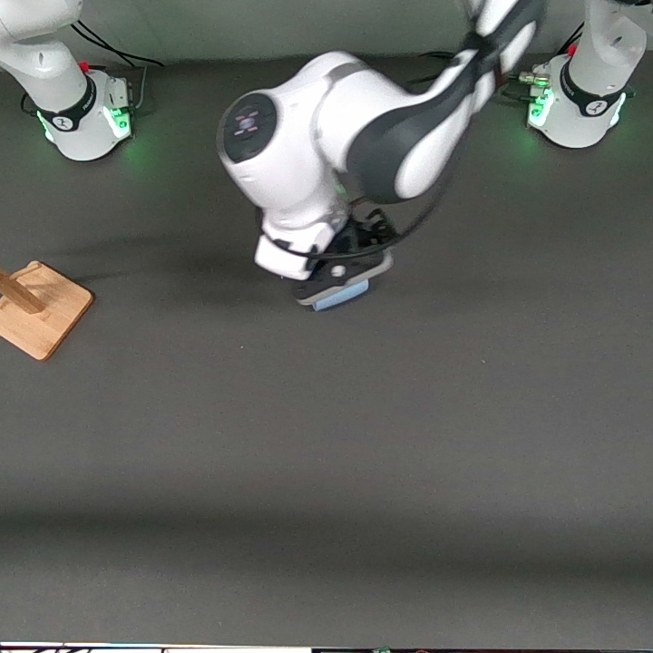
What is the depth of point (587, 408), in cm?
103.5
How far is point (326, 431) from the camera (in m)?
1.046
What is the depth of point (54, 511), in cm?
100.7
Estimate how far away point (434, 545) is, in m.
0.972
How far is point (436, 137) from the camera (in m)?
0.536
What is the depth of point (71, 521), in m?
1.002
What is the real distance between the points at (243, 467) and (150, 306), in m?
0.363
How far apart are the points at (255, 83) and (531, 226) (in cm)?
66.9
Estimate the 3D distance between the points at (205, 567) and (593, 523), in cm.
64.2
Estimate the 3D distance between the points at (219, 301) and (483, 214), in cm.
55.2
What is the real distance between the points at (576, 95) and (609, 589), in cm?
87.2
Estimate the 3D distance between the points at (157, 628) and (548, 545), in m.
0.646
